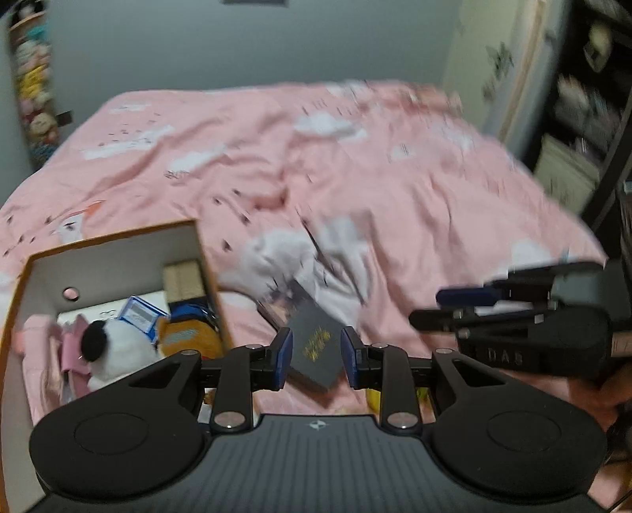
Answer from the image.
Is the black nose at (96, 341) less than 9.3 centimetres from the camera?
no
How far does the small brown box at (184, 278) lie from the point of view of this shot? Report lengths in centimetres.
approximately 29.7 centimetres
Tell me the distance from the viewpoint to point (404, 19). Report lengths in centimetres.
approximately 145.4 centimetres
